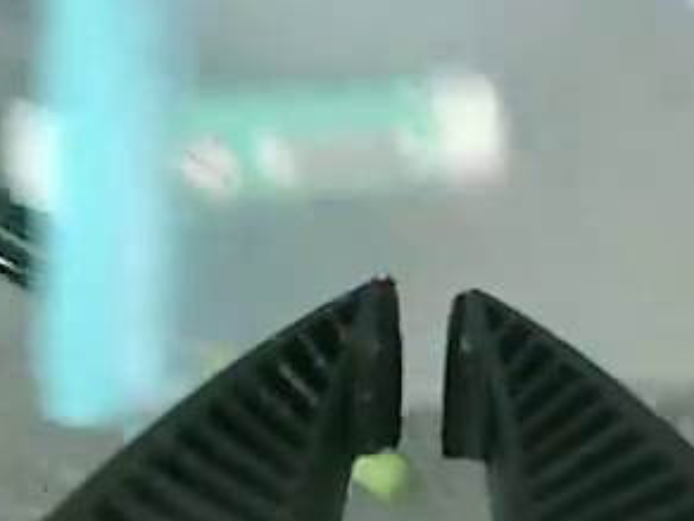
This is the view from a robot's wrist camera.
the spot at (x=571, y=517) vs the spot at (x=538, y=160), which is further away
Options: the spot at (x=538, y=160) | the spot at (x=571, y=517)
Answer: the spot at (x=538, y=160)
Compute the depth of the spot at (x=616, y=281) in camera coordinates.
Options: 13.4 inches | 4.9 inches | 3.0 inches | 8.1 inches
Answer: 8.1 inches
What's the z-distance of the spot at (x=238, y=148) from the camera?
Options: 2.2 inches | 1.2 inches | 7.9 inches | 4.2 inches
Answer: 7.9 inches
